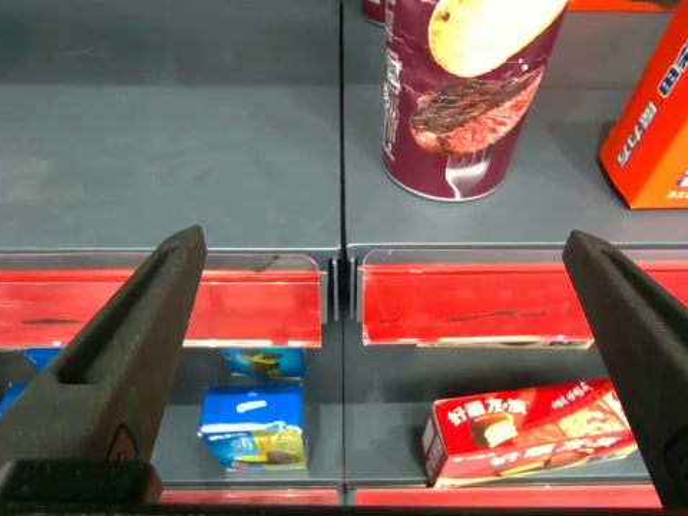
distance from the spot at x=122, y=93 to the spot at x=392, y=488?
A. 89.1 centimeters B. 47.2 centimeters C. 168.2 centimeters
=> B. 47.2 centimeters
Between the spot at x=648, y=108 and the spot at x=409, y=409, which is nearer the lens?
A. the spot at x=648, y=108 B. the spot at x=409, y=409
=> A. the spot at x=648, y=108
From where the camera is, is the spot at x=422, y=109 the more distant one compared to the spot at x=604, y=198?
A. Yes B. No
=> B. No
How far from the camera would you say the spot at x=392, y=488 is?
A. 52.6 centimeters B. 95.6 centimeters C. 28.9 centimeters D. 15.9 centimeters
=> A. 52.6 centimeters
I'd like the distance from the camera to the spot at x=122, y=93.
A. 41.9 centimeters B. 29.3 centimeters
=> B. 29.3 centimeters
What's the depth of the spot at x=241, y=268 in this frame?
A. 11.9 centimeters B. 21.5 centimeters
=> B. 21.5 centimeters
